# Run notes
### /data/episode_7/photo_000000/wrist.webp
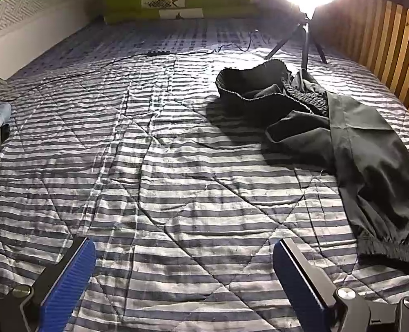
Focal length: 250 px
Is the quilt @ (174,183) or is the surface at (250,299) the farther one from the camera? The quilt @ (174,183)
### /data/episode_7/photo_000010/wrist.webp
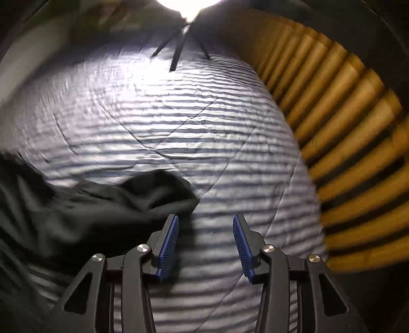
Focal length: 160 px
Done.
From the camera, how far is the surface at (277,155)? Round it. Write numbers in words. Twenty-eight centimetres
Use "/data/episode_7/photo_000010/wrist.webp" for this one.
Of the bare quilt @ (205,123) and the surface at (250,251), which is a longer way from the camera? The bare quilt @ (205,123)
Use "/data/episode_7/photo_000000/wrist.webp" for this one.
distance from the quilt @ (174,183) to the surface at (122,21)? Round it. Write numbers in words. One hundred thirty-one centimetres
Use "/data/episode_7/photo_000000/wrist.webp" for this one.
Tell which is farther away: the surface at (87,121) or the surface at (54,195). The surface at (87,121)
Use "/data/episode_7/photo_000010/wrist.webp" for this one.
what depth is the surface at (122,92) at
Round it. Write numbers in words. Twenty-eight centimetres
